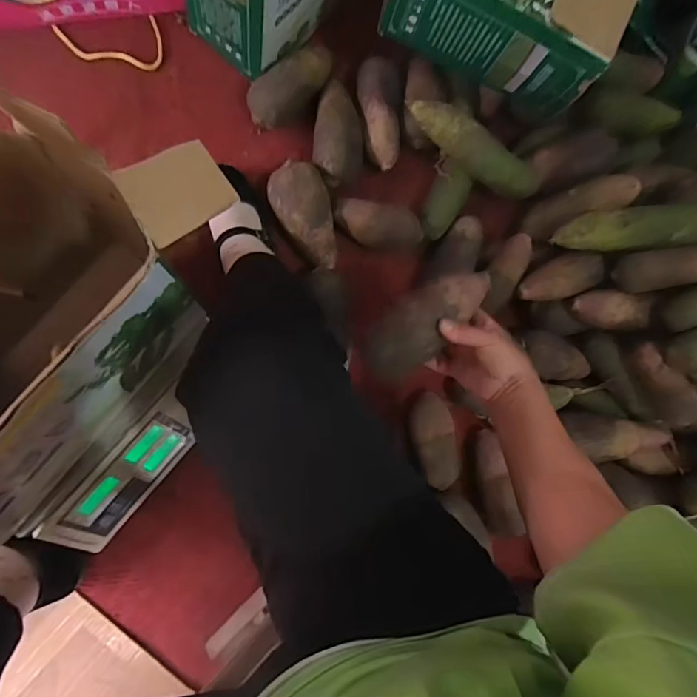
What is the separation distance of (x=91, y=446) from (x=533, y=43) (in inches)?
27.85

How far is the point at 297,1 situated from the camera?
2.055 feet

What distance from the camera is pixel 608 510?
36.9 cm

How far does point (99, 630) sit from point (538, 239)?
0.86 m

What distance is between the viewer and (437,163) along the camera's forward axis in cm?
76.2

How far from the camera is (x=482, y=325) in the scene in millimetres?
536

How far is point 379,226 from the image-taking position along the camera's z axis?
701 mm

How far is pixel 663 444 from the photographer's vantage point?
750 millimetres

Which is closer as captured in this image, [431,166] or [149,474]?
[149,474]

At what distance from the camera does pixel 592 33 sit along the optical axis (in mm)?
533

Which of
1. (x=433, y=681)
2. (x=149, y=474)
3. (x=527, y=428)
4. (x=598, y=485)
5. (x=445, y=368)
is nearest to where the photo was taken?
(x=433, y=681)

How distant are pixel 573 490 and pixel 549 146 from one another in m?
0.58

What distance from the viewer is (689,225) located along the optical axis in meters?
0.65

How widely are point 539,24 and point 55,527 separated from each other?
2.717ft

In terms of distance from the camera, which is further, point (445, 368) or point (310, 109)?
point (310, 109)

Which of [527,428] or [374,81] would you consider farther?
[374,81]

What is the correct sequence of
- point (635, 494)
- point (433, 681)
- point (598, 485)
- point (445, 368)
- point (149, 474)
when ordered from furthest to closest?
1. point (635, 494)
2. point (149, 474)
3. point (445, 368)
4. point (598, 485)
5. point (433, 681)

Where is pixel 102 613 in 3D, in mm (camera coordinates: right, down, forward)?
(-343, 370, 656)

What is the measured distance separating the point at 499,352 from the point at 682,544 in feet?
0.78

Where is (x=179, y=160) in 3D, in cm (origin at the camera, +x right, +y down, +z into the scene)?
(-12.7, -14.2, 35.3)

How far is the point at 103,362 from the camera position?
16.19 inches

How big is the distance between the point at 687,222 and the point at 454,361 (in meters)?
0.41

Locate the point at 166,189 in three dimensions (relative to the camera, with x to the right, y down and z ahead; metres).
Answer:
(-0.135, -0.119, 0.349)
